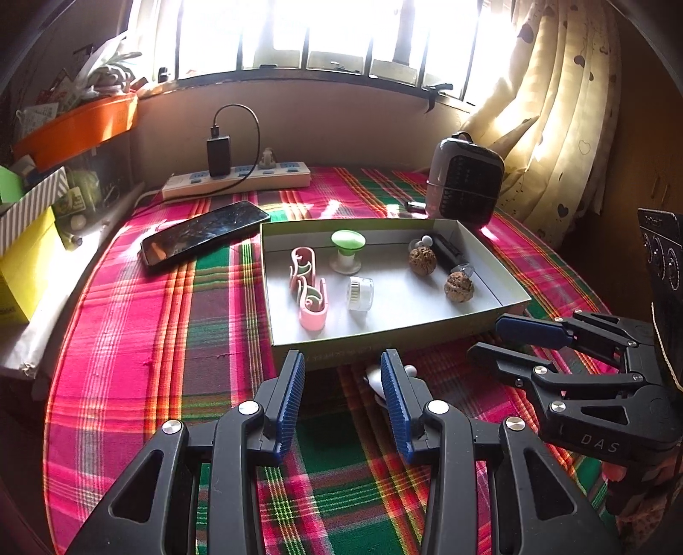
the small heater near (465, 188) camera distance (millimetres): 324
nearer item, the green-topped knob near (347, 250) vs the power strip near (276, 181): green-topped knob
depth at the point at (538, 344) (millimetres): 142
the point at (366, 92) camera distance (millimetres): 459
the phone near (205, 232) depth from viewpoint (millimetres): 270
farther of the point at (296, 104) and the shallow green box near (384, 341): point at (296, 104)
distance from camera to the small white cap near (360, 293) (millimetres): 205
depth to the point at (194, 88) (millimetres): 357
